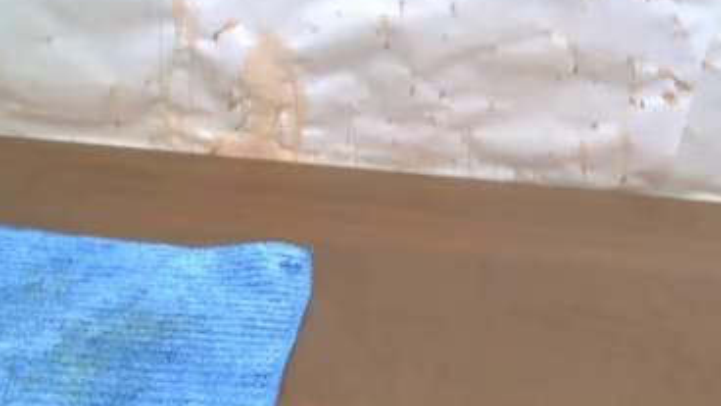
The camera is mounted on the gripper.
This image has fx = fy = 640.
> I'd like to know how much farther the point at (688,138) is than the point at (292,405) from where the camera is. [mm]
261 mm farther.
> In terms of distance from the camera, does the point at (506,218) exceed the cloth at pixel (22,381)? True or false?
True.
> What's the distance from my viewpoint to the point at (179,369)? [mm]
Roughly 349 mm.
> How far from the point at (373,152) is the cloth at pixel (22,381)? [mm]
Close to 375 mm.
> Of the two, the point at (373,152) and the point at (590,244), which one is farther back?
The point at (373,152) is farther.
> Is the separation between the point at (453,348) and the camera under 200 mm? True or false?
False.
